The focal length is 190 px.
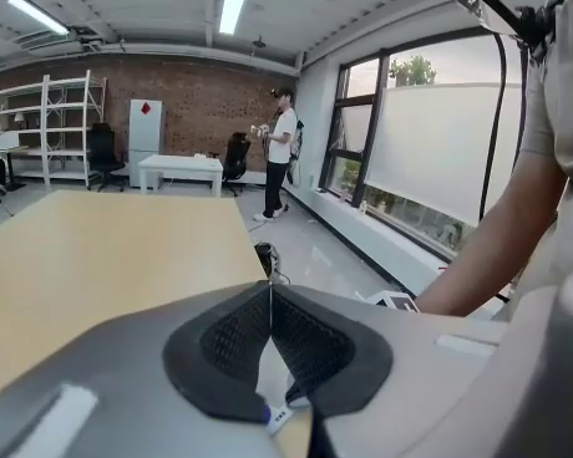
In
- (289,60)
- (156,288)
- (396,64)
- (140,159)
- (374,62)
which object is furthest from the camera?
(289,60)

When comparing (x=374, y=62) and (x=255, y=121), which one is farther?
(x=255, y=121)

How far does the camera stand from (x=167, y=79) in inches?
93.43

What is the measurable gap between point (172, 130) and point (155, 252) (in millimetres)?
3622

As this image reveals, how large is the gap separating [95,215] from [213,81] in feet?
11.912

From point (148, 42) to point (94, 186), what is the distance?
3001 mm

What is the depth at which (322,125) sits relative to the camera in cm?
291.7

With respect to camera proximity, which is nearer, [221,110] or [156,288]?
[156,288]

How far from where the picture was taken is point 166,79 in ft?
7.751

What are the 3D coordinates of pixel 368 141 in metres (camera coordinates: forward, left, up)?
(2.297, -1.148, 1.160)

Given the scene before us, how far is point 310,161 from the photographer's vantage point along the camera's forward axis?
125.53 inches

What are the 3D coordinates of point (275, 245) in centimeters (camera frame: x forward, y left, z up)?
(217.5, 12.0, -19.6)

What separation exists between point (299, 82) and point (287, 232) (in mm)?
3239

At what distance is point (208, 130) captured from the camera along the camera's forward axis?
3203 millimetres

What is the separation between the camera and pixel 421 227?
1.884 meters

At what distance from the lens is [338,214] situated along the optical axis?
8.558ft

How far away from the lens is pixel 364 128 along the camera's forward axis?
2.453 m

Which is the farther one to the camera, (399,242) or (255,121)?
(255,121)

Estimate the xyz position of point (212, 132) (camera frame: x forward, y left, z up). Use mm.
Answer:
(3258, 1493, 1927)

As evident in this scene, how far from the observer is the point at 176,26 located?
163.9 centimetres

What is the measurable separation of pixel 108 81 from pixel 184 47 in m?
1.698

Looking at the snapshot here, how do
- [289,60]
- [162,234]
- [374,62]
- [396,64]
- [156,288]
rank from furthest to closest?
[289,60]
[374,62]
[396,64]
[162,234]
[156,288]

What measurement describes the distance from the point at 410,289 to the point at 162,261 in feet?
6.512
